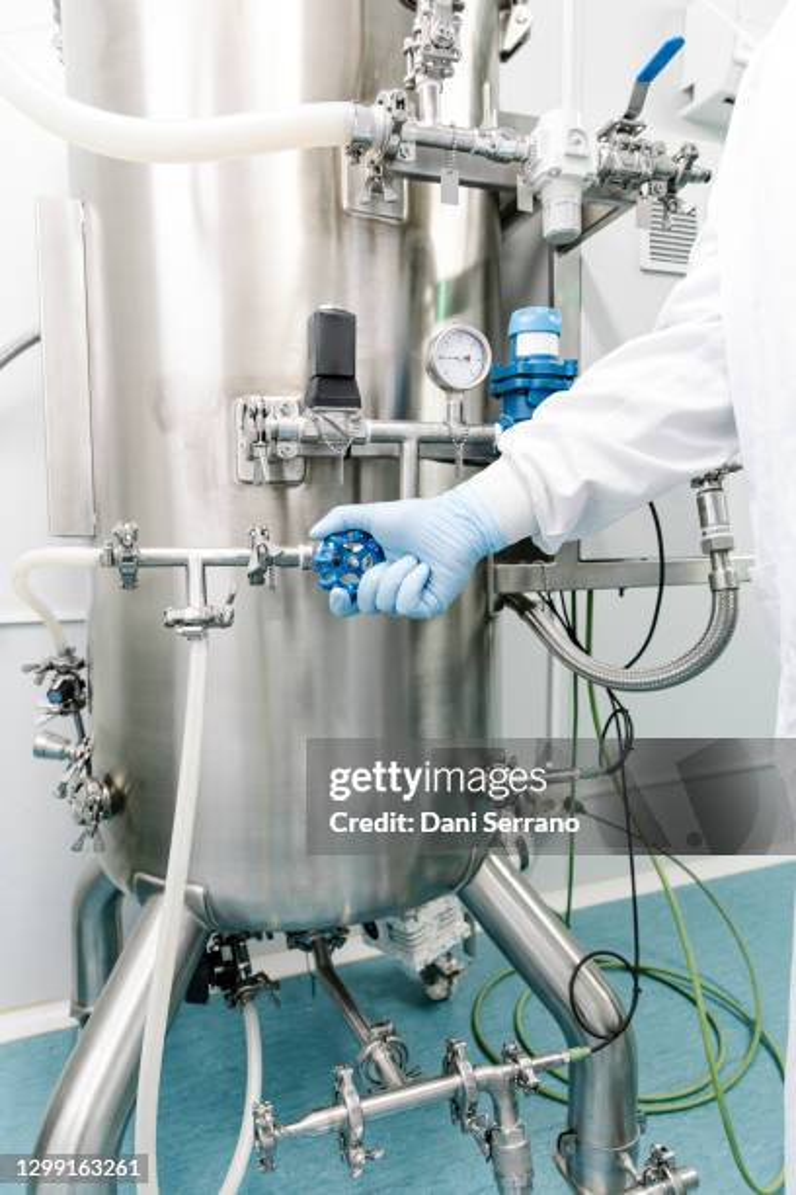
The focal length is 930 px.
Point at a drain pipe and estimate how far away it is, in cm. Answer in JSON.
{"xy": [176, 877], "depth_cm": 90.6}
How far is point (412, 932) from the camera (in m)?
1.282
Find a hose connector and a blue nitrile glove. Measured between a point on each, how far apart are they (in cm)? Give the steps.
Hose connector: at (716, 528), depth ≈ 101.6 cm
Blue nitrile glove: at (416, 553), depth ≈ 93.9 cm
Difference in the image plane ≈ 33.1 cm
Depth difference = 101.6 - 93.9 = 7.7 cm
Total distance = √(difference in the image plane² + depth difference²) = √(33.1² + 7.7²) = 34.0 cm
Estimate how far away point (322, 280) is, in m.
0.993
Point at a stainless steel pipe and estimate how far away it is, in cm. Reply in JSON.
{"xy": [633, 676], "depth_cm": 104.5}
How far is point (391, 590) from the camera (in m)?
0.911
